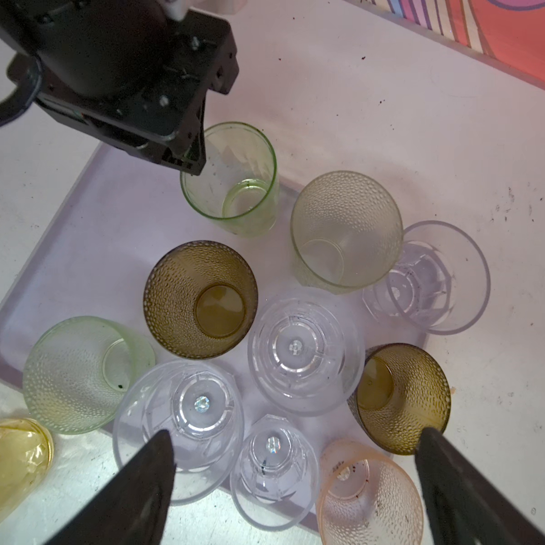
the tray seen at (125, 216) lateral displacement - 18 cm to the left
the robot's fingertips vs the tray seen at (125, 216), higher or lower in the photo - lower
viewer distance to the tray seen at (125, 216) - 31 cm
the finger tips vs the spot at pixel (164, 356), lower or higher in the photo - lower
